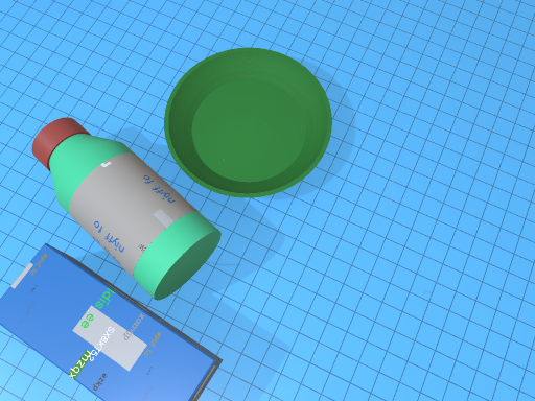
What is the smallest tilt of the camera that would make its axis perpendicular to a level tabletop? 19 degrees.
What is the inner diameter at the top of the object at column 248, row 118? 9 centimetres.
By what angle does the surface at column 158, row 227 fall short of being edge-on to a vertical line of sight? 84 degrees.
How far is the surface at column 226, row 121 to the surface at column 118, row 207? 9 centimetres.
